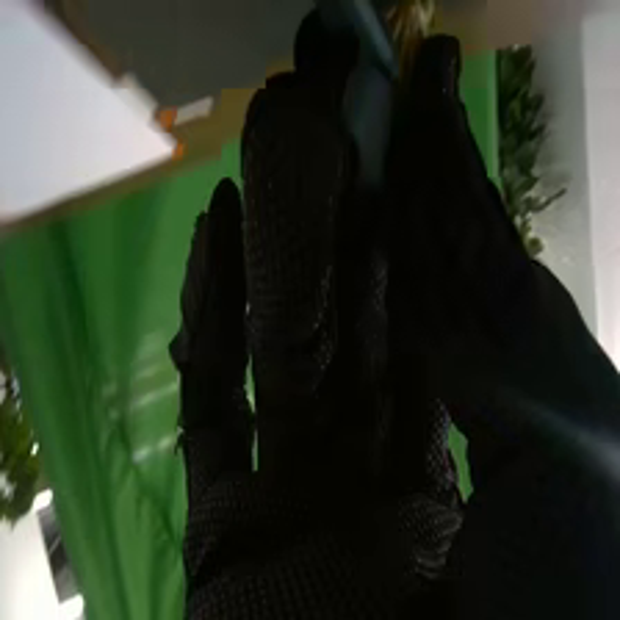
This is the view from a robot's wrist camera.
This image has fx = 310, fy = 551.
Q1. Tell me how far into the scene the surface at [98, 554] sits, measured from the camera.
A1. Approx. 118.8 cm

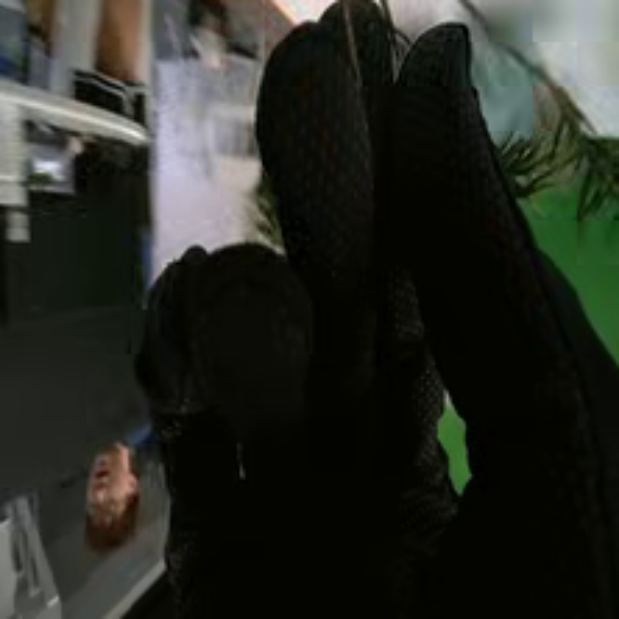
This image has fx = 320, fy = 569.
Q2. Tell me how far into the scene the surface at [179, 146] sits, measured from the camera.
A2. Approx. 309.8 cm

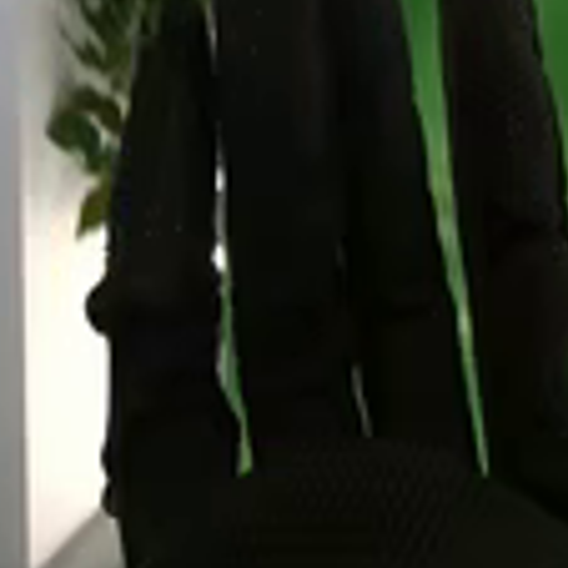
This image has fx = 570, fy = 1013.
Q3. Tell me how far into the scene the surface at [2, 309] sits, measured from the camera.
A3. Approx. 290.5 cm

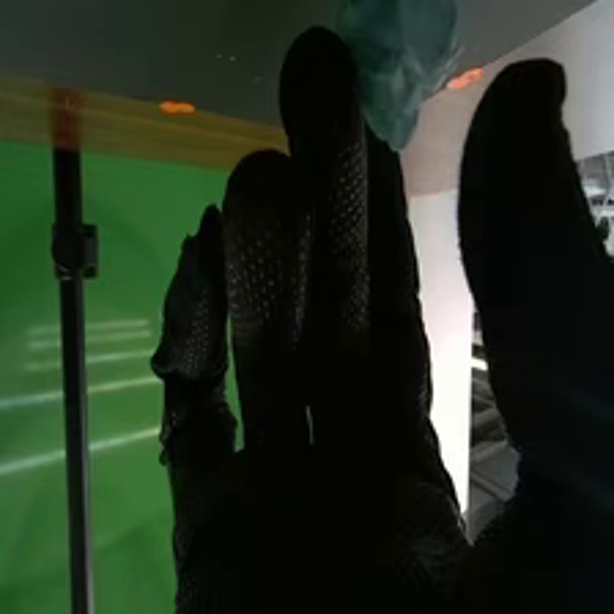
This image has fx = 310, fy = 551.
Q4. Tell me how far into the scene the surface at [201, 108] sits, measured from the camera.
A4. Approx. 22.5 cm

